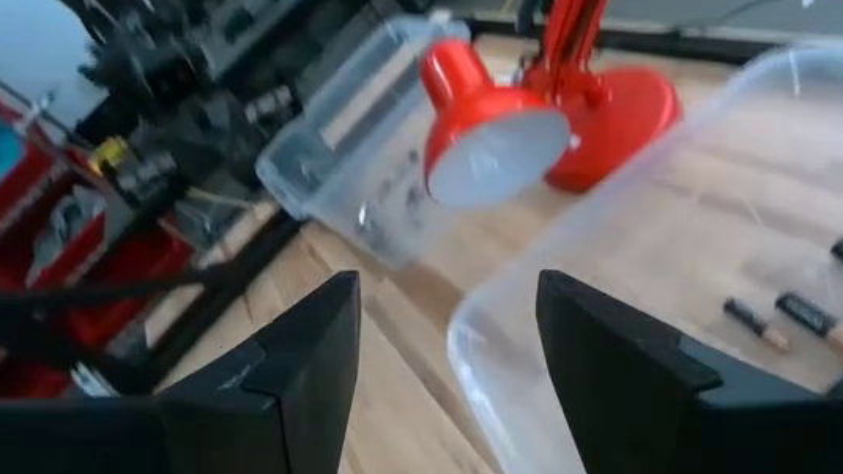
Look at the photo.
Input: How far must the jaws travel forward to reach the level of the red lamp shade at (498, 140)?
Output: Around 0.283 meters forward.
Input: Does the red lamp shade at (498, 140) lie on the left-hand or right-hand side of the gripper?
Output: Looks like right.
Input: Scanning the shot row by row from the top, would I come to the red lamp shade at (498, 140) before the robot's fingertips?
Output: Yes.
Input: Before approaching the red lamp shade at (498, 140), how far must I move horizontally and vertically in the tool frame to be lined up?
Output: The gripper should go 0.058 meters right and 0.036 meters down.
